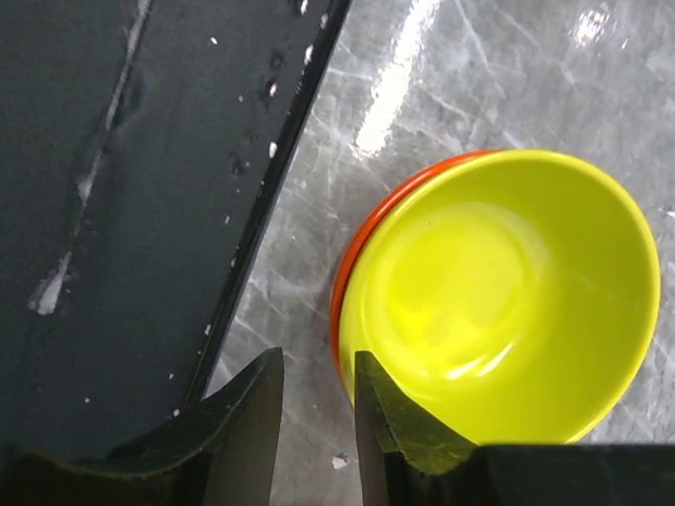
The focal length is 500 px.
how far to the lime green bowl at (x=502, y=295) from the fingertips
approximately 0.098 m

